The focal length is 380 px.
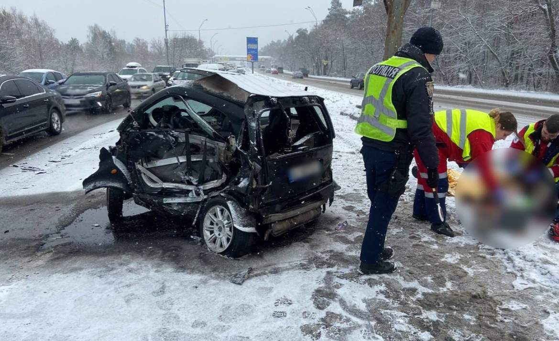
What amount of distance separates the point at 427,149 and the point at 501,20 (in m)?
31.5

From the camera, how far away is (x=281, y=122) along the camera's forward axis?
166 inches

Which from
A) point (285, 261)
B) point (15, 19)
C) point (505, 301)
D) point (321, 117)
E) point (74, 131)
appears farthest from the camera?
point (15, 19)

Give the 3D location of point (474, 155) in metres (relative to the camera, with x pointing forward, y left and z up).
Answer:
(3.90, -1.99, 0.15)

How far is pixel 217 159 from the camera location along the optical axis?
3918 mm

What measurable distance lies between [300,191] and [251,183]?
2.07 feet

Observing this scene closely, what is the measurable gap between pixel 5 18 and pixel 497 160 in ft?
182

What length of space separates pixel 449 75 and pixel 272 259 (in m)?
42.5

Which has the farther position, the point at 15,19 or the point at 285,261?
the point at 15,19

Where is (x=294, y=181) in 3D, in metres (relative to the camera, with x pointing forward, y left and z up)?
(3.85, -0.15, -0.11)

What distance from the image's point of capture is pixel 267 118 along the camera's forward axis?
4312 mm

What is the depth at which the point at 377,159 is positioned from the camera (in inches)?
128

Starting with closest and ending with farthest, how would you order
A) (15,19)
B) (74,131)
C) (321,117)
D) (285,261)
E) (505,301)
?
(505,301) < (285,261) < (321,117) < (74,131) < (15,19)

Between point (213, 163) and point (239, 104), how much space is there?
70cm

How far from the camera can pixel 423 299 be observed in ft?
9.99

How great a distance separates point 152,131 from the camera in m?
4.40

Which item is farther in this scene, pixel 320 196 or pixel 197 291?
pixel 320 196

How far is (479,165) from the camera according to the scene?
359 cm

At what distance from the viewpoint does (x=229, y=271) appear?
11.5 feet

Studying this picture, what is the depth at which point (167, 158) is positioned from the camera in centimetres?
438

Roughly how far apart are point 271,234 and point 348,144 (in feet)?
18.7

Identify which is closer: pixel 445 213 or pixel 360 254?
pixel 360 254

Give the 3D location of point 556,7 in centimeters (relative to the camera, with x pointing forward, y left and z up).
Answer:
(2502, -1814, 1065)
